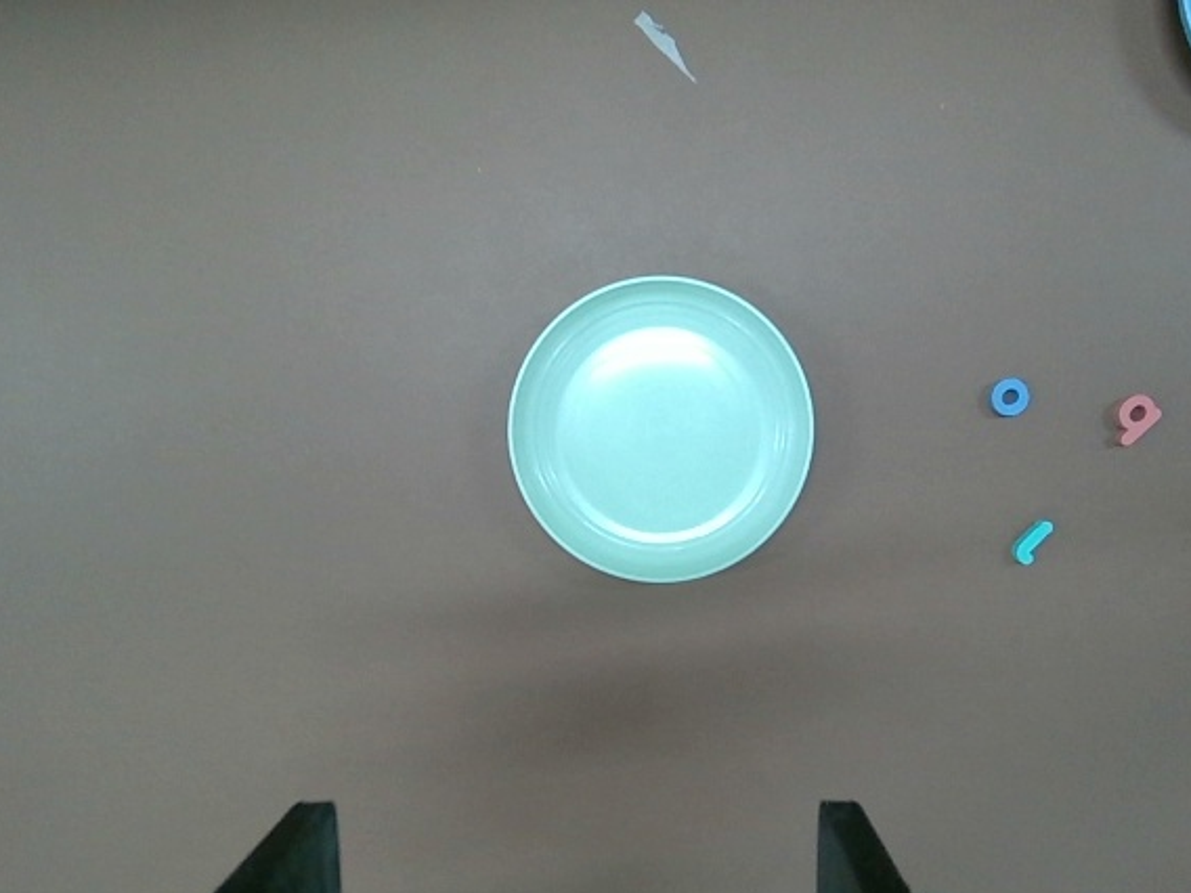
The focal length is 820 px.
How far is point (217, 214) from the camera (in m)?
0.53
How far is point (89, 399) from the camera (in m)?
0.55
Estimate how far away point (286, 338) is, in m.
0.55
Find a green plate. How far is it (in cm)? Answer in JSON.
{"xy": [661, 428], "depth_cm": 54.6}
